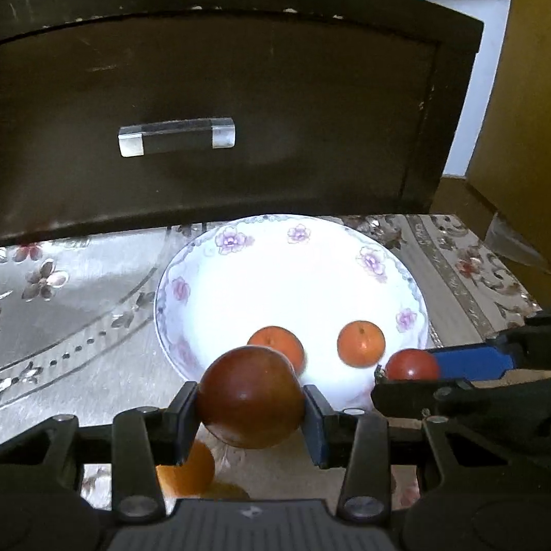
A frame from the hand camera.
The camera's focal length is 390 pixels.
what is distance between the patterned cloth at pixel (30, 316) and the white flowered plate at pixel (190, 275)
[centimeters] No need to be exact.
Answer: Roughly 13 cm
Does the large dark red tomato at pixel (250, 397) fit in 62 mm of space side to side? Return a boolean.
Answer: True
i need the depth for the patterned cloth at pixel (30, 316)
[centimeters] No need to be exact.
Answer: Roughly 26 cm
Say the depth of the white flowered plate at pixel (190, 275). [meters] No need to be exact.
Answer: Roughly 0.27 m
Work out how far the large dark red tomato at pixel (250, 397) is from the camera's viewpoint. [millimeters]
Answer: Roughly 126 mm
